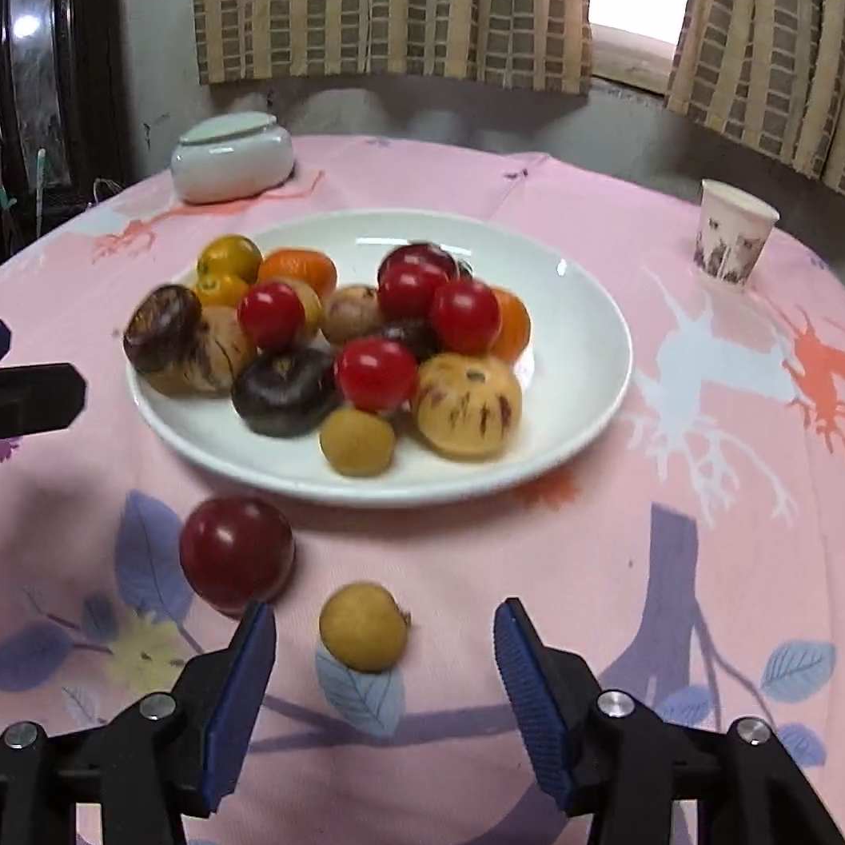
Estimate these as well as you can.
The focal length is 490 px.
i want the small red tomato at (x=374, y=369) where the small tan fruit at (x=360, y=622) is. how far left/right, up/down and forward/back in camera terms? (Unit: centimeters) Positive means right and down and forward.
(-0.3, +8.2, -3.0)
Someone wants to drag the white plate at (x=574, y=369) to the small red tomato at (x=374, y=369). Do they drag it right or left in the picture?
left
In this photo, which way must the small tan fruit at (x=360, y=622) travel vertically to reach the white plate at (x=574, y=369): up or down?
up
With fingers that open to 4 centimetres, is the small red tomato at (x=374, y=369) narrow enough for the gripper to close around it? Answer yes or no.
yes
In terms of distance from the camera, is the small tan fruit at (x=360, y=622) closer or farther than the white plate at (x=574, y=369)?
closer
